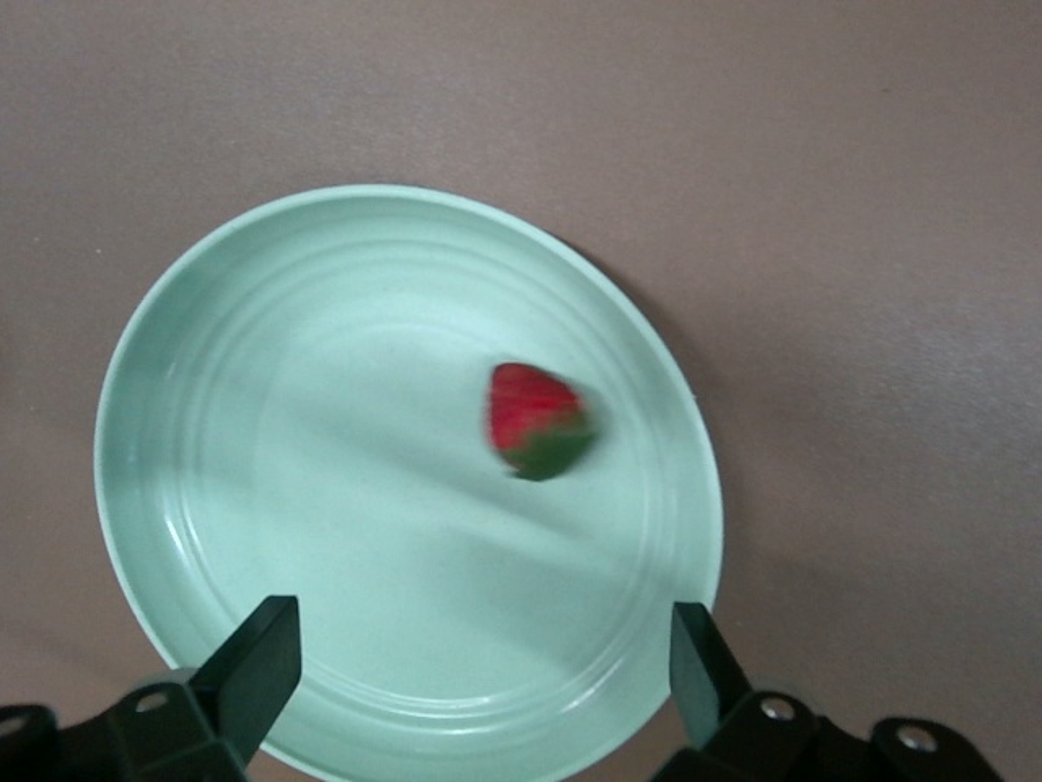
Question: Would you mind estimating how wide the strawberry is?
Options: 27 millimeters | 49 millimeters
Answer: 27 millimeters

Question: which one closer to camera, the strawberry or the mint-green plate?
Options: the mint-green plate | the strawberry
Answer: the strawberry

